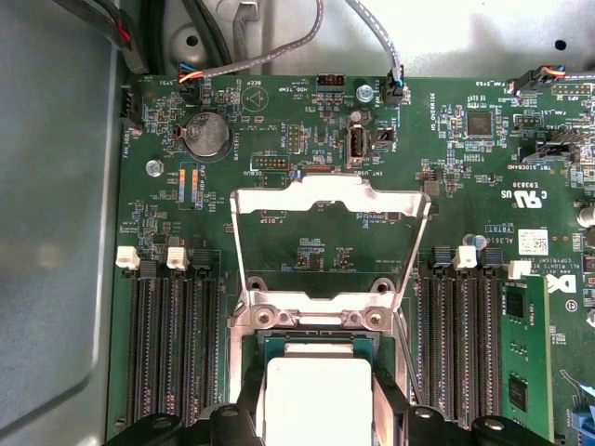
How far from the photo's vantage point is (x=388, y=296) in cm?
14.8

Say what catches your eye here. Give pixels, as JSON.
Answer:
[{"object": "cpu cover", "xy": [330, 196]}]

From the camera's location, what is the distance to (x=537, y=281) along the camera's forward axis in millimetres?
132

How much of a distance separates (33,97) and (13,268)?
5.5cm

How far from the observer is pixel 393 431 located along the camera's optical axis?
0.11 meters

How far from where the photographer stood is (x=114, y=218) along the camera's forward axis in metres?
0.16

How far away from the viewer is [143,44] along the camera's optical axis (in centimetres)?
18.0

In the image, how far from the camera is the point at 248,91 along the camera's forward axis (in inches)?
6.62

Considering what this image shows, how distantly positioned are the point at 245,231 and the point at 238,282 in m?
0.02

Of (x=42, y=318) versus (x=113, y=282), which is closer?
(x=42, y=318)

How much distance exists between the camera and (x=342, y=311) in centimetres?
15.3

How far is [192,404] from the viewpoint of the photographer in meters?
0.15

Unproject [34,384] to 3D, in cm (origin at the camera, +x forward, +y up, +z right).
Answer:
(11.8, -5.1, -8.5)

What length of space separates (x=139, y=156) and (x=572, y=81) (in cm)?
20.0

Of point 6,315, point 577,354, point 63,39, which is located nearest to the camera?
point 6,315

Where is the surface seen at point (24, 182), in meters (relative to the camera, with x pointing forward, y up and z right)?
(0.113, 0.014, -0.085)

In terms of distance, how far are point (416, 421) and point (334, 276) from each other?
0.07 m

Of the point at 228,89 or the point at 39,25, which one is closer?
the point at 39,25
